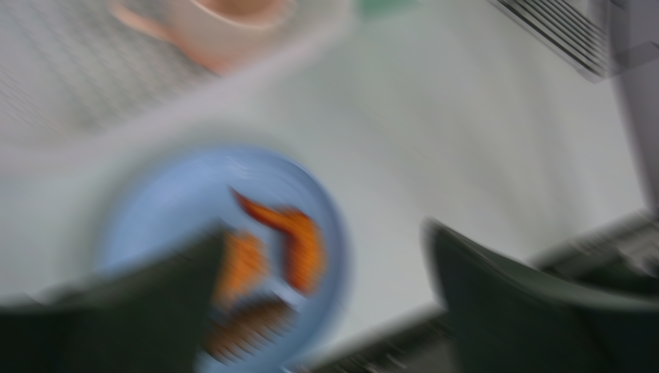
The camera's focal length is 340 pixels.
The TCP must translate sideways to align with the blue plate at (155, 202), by 137 mm to the left.
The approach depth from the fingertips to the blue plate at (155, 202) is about 79 mm.
